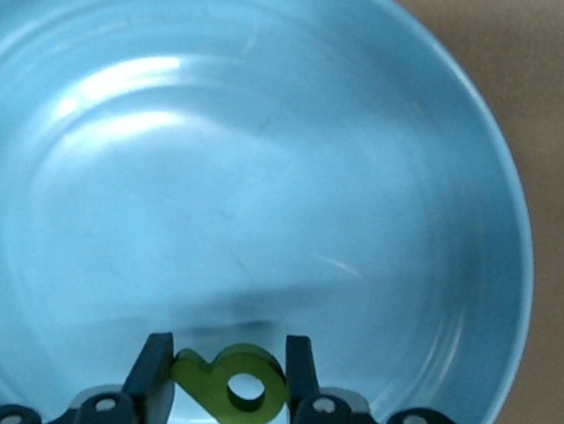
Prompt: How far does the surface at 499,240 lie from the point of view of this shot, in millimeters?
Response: 142 millimeters.

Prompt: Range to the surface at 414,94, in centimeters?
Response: 13.7 centimeters.

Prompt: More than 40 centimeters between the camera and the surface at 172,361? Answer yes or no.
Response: No.

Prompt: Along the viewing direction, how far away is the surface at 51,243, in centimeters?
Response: 16.4 centimeters.

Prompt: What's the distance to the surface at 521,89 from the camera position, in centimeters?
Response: 15.3 centimeters.

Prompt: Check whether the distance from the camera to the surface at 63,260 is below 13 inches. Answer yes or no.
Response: Yes.

